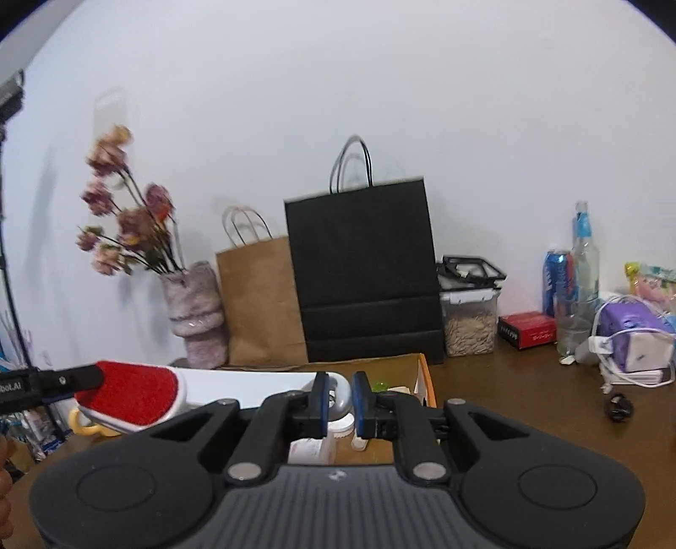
What's the distance between the spot at x=278, y=172 and the worktop at x=527, y=392 in centimetres? Digits only.
=> 62.7
What's the distance between the open box at x=424, y=375 and the grain-filled container at x=469, y=325 in centimetres? Digits only.
=> 20.5
What's the distance between the spot at x=167, y=321 and the spot at x=229, y=278 in centimetres? Digits only.
=> 30.0
